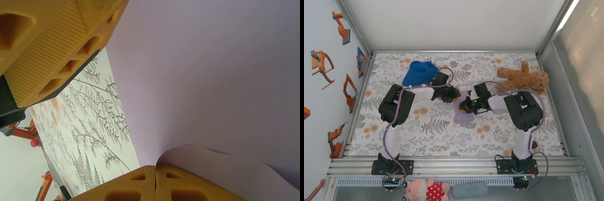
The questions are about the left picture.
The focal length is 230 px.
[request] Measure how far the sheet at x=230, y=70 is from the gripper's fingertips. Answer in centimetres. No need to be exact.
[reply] 6 cm
